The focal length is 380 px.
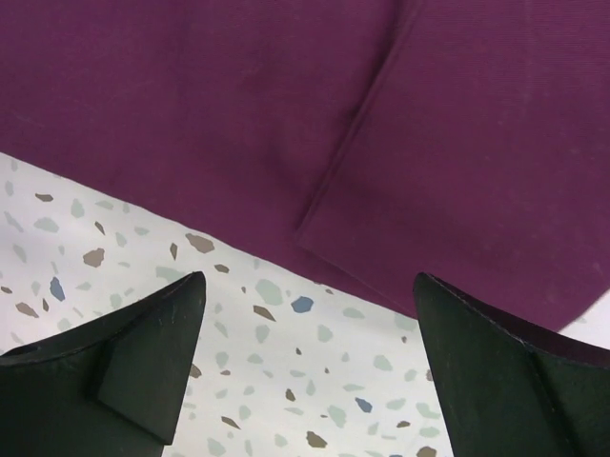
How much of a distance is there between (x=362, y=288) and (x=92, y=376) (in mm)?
180

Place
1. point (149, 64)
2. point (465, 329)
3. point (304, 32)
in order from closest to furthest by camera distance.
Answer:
1. point (465, 329)
2. point (304, 32)
3. point (149, 64)

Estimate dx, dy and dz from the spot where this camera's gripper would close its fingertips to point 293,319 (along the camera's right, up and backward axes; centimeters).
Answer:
(-1.2, -4.1, -11.1)

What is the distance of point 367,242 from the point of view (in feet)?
0.711

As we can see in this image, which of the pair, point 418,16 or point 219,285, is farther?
point 219,285

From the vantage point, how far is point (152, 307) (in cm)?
10.2

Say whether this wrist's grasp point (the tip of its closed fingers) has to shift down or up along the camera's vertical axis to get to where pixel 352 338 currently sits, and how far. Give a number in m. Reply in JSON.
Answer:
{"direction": "down", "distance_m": 0.054}

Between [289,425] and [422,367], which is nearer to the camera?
[422,367]

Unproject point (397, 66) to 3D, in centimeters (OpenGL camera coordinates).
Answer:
(3.8, 7.4, -16.5)

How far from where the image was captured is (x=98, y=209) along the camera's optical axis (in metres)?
0.258

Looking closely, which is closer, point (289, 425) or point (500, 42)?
point (500, 42)

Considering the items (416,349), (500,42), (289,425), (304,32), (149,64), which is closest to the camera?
(500,42)

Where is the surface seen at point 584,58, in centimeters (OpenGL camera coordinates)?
(10.9, 7.1, -14.9)

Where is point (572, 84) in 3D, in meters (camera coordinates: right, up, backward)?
(0.107, 0.062, -0.153)

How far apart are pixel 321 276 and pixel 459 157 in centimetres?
11.1

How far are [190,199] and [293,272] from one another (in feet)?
0.264

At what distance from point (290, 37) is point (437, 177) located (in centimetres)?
10.0

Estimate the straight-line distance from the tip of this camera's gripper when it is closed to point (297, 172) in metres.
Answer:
0.085

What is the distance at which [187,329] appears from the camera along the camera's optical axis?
126 mm

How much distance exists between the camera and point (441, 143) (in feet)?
0.568

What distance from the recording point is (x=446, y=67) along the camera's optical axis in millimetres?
161

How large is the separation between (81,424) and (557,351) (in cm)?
9.1

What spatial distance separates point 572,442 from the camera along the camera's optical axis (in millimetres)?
63

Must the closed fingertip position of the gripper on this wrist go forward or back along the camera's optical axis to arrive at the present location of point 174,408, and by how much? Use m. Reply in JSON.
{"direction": "back", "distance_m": 0.034}

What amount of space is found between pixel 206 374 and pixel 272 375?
56 millimetres

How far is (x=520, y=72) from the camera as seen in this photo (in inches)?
6.13

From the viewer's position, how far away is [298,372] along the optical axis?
278 millimetres
